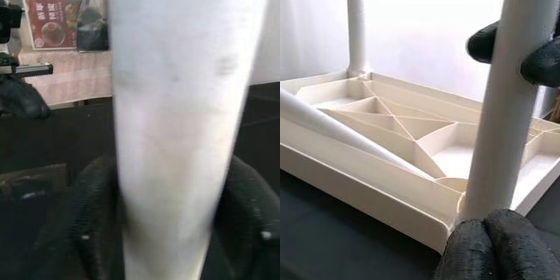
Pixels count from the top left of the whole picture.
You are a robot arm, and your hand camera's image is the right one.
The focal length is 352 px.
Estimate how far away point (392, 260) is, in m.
0.307
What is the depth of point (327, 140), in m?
0.389
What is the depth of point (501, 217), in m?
0.087
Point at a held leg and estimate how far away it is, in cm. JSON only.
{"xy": [507, 113], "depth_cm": 22.0}
